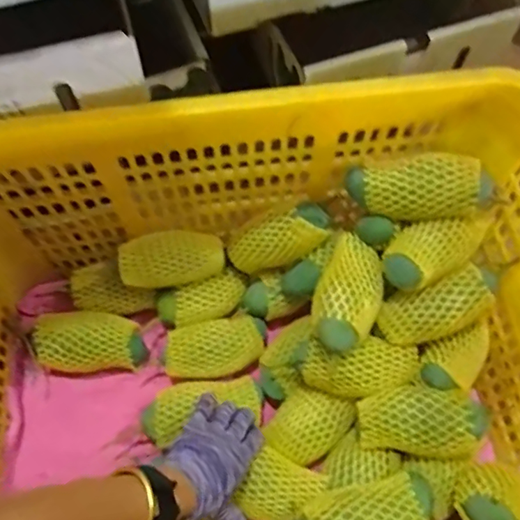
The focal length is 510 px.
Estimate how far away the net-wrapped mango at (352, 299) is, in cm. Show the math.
Endpoints: (370, 247), (326, 347)
True size ~ 11.8 cm
Size in the image = sqrt((370 - 326)**2 + (347 - 247)**2) = 109 px
Depth = focal length * true size / size in the image = 510 * 11.8 / 109 = 55.2 cm
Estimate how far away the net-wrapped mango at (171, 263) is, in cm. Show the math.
Endpoints: (118, 266), (224, 251)
True size ~ 13.0 cm
Size in the image = sqrt((224 - 118)**2 + (266 - 251)**2) = 107 px
Depth = focal length * true size / size in the image = 510 * 13.0 / 107 = 62.0 cm
